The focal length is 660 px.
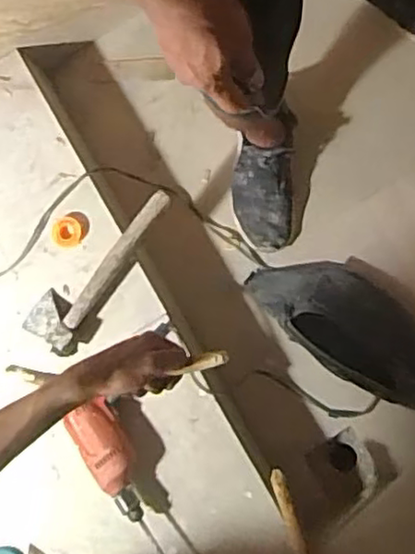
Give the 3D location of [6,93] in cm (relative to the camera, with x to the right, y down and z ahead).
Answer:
(-36.8, -33.6, 118.3)

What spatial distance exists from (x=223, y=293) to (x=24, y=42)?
593 millimetres

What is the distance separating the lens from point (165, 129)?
4.155 ft

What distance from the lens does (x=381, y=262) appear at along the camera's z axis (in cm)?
120.7

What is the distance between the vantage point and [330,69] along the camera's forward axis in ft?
3.950

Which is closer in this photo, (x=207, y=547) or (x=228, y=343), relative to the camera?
(x=207, y=547)

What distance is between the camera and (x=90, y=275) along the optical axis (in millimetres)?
1135

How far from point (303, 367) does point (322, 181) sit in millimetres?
341

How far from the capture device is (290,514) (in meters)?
1.054

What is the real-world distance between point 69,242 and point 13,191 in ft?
0.499

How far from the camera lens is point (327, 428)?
1209mm

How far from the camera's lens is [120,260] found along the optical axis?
3.652 feet

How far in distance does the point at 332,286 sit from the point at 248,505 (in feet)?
1.272

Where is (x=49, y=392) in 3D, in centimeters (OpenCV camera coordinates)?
(-16.1, 11.6, 69.8)

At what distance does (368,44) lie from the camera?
1.194 m

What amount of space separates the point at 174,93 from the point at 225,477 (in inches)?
27.46

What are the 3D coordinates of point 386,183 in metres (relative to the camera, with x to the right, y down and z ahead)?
(0.337, -0.176, 1.209)

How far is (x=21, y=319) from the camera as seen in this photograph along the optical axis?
1152 millimetres

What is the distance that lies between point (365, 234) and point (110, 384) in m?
0.663

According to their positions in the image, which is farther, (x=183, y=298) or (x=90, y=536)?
(x=183, y=298)
